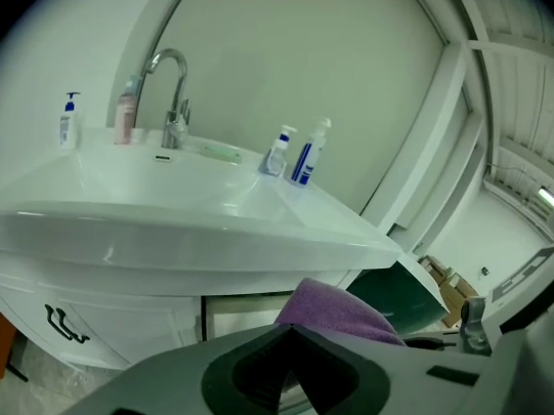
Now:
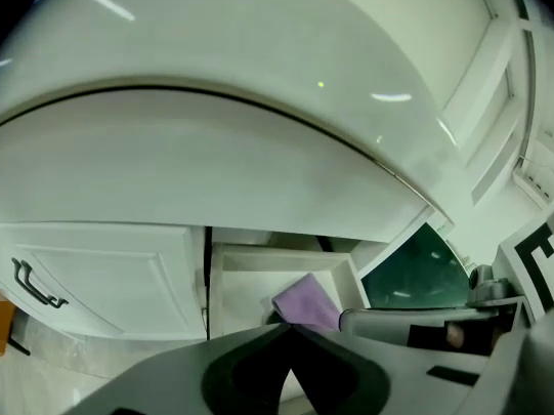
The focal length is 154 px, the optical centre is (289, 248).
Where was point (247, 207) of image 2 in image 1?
[225, 284]
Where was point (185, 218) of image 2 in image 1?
[192, 292]
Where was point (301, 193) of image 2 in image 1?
[254, 274]
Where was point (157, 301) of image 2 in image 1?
[167, 338]
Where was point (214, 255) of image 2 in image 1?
[208, 306]
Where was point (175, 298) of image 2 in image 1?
[181, 335]
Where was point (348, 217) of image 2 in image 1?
[291, 278]
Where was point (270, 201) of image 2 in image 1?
[238, 280]
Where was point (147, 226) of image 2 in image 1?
[170, 296]
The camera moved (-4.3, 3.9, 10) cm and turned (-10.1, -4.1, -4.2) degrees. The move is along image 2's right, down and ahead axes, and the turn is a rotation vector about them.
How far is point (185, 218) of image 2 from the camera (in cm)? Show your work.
Same point in image 1: (192, 292)
Lens distortion: too large to triangulate
Depth ≈ 10.3 cm
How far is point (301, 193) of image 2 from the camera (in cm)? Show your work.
Same point in image 1: (254, 274)
Lens distortion: small
Corrected for the turn = (254, 274) rotated by (10.1, 4.1, 4.2) degrees = (265, 244)
Shift in y = 244 − 193 = 51 px
Pixels from centre = 244 − 248 = -4 px
Depth = (focal length × move down − pixels from centre × move ahead) / shift = (154 × 3.9 − (-4) × 10) / 51 = (600.6 − (-40)) / 51 = 640.6 / 51 = 12.6 cm
